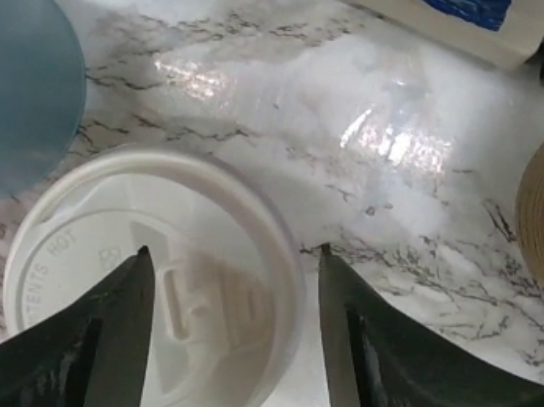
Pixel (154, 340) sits 0.17 m from the camera.
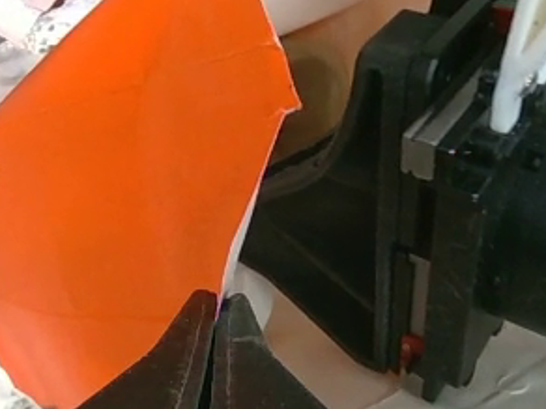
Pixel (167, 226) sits 0.16 m from the camera.
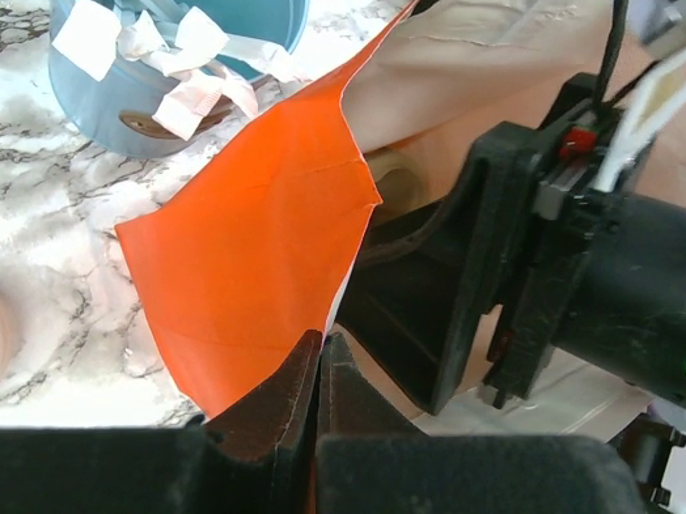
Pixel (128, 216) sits 0.34 m from the camera.
